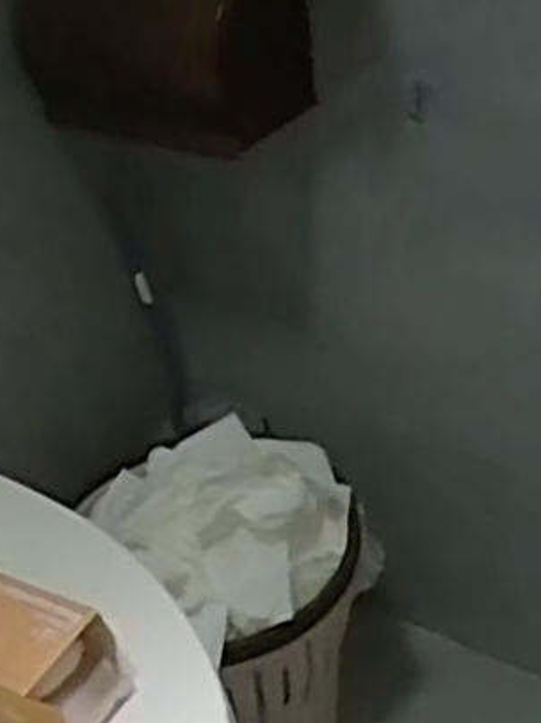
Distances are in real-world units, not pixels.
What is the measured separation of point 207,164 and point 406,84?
176 mm

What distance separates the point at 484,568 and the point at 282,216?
1.359 ft

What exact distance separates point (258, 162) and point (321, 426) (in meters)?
0.29

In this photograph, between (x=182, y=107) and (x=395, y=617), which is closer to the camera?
(x=182, y=107)

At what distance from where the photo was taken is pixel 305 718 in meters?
0.99

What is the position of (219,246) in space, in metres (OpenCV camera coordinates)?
(-0.044, -0.099, 0.982)

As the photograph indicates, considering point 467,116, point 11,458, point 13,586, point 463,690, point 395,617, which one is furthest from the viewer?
point 395,617

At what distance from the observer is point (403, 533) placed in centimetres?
113.1

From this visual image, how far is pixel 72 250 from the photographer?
0.98 m

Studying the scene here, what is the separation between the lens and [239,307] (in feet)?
3.37

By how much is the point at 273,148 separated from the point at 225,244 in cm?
11.1

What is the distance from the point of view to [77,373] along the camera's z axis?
1.00 metres

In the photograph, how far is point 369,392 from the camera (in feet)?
3.45

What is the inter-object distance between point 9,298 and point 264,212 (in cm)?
22.3

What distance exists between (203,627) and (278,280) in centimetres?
31.0

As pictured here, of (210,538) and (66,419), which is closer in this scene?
(210,538)

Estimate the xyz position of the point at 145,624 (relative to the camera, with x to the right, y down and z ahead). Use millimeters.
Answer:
(-76, 158, 686)

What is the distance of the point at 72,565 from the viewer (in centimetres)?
71.4

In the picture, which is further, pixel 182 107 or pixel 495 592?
pixel 495 592

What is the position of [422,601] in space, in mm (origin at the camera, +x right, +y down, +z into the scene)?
(156, 245, 1161)

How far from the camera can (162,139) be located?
906 mm

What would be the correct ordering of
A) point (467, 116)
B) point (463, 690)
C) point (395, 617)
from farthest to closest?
point (395, 617) → point (463, 690) → point (467, 116)

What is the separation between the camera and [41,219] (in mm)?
958
